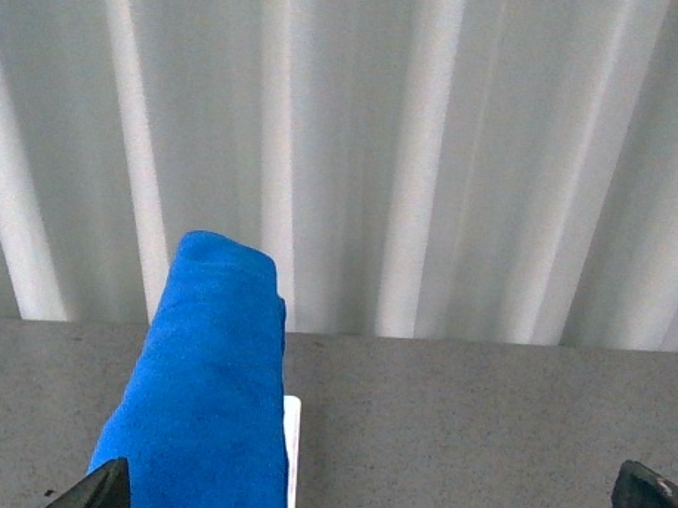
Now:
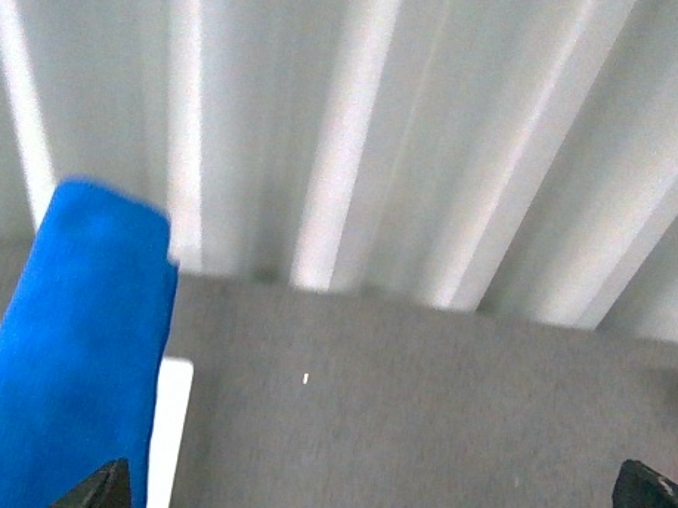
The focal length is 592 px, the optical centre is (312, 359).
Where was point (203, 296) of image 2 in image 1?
[299, 346]
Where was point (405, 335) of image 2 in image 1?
[494, 368]
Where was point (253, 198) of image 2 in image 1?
[340, 253]
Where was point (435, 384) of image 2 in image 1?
[532, 404]
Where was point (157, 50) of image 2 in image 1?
[256, 132]
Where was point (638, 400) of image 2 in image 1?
out of view
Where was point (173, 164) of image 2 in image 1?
[270, 228]
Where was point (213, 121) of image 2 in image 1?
[304, 185]
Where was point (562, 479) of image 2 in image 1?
out of view
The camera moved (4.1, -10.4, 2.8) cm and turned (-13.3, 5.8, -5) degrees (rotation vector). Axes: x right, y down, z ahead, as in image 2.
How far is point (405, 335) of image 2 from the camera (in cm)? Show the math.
In image 1: (494, 368)
Lens distortion: small
With the camera's turn undone = (494, 368) rotated by (13.3, -5.8, 5) degrees = (438, 244)
Parallax in y = 244 - 335 = -91 px
Pixels from centre = 244 - 359 = -115 px
Depth = (focal length × move down - pixels from centre × move ahead) / parallax = (592 × (-10.4) - (-115) × 2.8) / (-91) = (-6156.8 - (-322)) / (-91) = -5834.8 / (-91) = 64.1 cm
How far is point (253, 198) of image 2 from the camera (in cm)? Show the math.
In image 1: (340, 253)
Lens distortion: small
With the camera's turn undone = (340, 253) rotated by (13.3, -5.8, 5) degrees = (296, 103)
Parallax in y = 103 - 198 = -95 px
Pixels from centre = 103 - 359 = -256 px
Depth = (focal length × move down - pixels from centre × move ahead) / parallax = (592 × (-10.4) - (-256) × 2.8) / (-95) = (-6156.8 - (-716.8)) / (-95) = -5440 / (-95) = 57.3 cm
